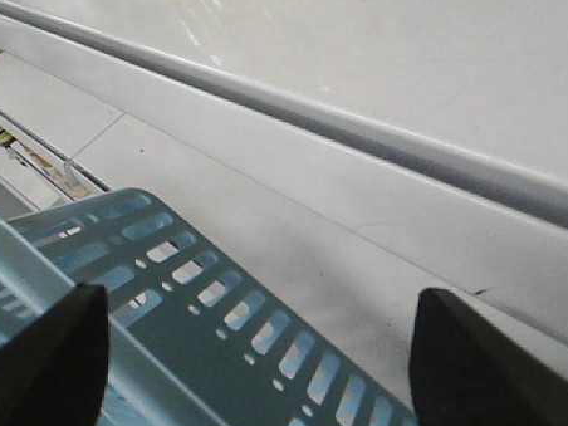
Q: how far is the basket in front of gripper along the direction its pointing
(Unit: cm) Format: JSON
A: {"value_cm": 8.8}
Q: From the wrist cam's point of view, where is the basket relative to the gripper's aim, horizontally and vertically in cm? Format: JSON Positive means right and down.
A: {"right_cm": -1.3, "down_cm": 9.3}
